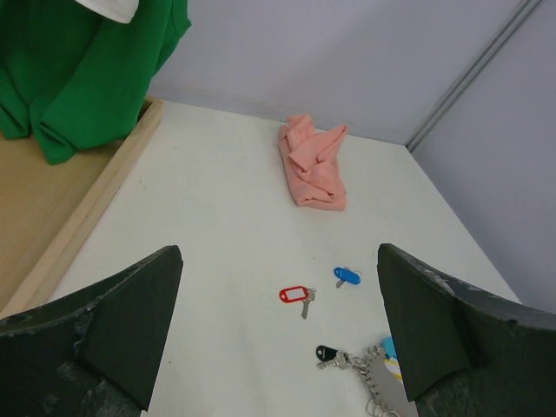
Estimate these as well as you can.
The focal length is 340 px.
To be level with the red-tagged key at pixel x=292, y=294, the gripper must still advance 142 mm.
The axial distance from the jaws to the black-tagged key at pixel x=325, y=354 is 61 mm.
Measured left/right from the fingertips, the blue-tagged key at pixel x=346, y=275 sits 110 mm right.
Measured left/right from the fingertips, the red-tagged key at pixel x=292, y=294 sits 17 mm right.
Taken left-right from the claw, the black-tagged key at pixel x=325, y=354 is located 61 mm right.
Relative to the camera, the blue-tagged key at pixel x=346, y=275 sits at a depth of 572 mm.
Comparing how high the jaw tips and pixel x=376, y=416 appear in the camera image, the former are higher.
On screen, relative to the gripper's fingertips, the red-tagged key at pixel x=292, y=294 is lower.
